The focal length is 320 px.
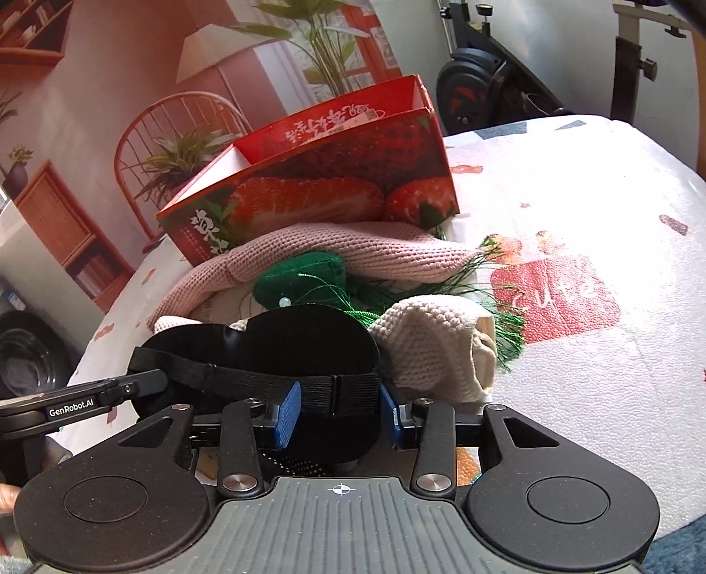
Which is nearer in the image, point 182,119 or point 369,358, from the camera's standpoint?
point 369,358

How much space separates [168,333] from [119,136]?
0.809 m

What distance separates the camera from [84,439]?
0.320 m

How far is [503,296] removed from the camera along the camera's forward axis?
8.97 inches

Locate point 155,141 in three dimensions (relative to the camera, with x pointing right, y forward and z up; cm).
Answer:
(-50.3, 72.9, 46.4)

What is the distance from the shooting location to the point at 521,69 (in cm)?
65.6

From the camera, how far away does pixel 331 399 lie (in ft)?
0.457

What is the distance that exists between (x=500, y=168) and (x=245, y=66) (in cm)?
74.8

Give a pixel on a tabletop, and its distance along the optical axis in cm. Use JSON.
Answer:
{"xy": [574, 186], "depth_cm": 27.4}

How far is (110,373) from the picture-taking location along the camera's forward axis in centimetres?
39.6

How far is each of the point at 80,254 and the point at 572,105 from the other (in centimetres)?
172.1

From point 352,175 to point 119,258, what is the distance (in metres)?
0.926

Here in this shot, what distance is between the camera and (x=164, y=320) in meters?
0.267

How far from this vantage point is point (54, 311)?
1109 mm

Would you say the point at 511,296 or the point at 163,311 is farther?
the point at 163,311

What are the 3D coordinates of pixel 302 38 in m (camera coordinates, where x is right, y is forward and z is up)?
(-0.095, 0.690, 0.753)

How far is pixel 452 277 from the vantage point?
22.7 cm

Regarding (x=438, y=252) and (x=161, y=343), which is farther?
(x=161, y=343)
